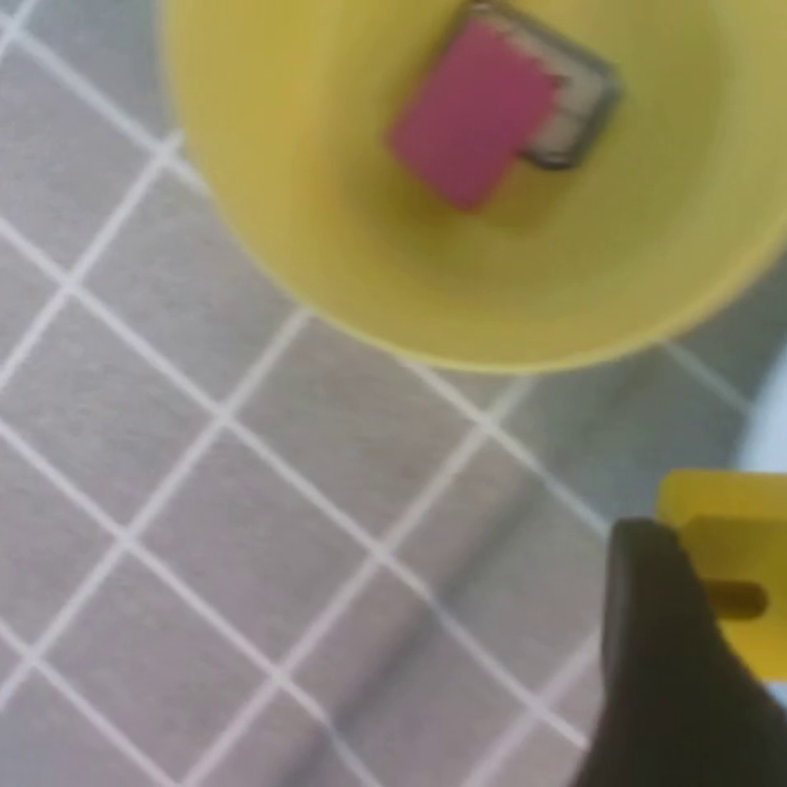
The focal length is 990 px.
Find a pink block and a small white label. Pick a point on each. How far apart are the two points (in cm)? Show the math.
Pink block: pixel (473, 115), depth ≈ 20.3 cm
Small white label: pixel (571, 107), depth ≈ 20.9 cm
Difference in the image plane ≈ 2.1 cm
Depth difference = 20.9 - 20.3 = 0.6 cm
Distance = √(difference in the image plane² + depth difference²) = √(2.1² + 0.6²) = 2.2 cm
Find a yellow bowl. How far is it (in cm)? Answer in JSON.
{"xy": [514, 246], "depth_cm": 21.2}
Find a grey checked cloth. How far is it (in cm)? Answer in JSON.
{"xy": [171, 494], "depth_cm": 23.3}
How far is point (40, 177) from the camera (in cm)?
23.6
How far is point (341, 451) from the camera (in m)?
0.22
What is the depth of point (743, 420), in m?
0.21
